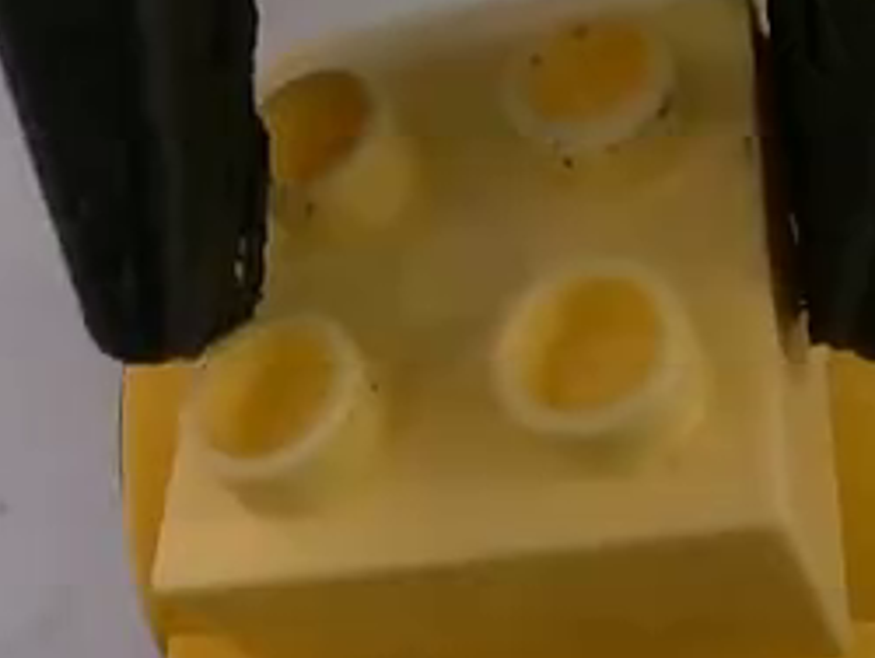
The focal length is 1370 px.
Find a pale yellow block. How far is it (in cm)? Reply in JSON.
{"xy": [439, 530], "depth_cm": 6.8}
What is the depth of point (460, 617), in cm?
7.3
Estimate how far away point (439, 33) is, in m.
0.08
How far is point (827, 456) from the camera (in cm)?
8.1
